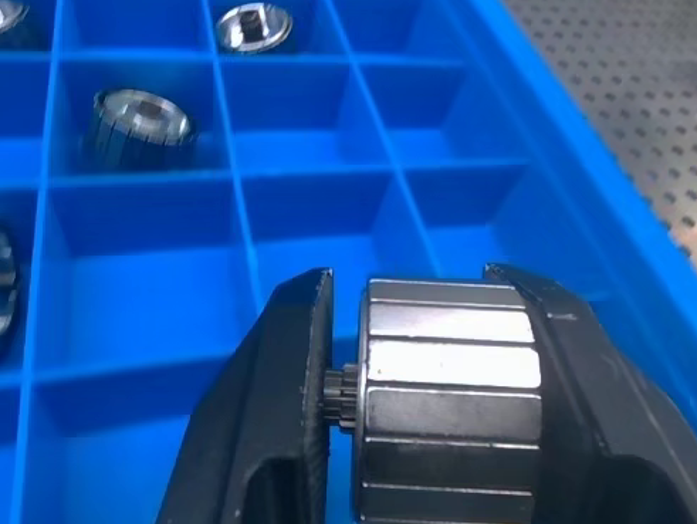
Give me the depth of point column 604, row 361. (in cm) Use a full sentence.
Measured from the camera, point column 604, row 361 is 6.8 centimeters away.
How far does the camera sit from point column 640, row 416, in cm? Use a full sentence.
Looking through the camera, point column 640, row 416 is about 6.1 centimeters away.
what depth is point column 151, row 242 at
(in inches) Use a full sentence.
Seen from the camera, point column 151, row 242 lies at a depth of 6.9 inches.
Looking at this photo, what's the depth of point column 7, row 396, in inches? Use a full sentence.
Point column 7, row 396 appears at a camera distance of 4.8 inches.
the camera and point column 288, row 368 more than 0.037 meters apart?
Yes.
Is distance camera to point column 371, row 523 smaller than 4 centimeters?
No.
